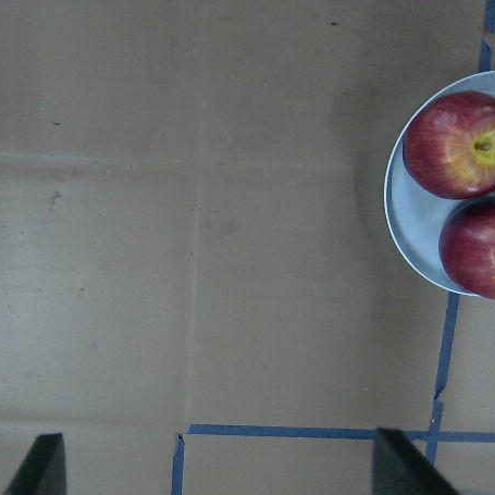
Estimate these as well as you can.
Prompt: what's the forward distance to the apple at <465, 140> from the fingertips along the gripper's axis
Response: 8.3 in

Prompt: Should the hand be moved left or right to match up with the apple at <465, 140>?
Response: right

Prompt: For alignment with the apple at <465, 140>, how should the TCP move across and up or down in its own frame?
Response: right by 7.5 in, up by 4.7 in

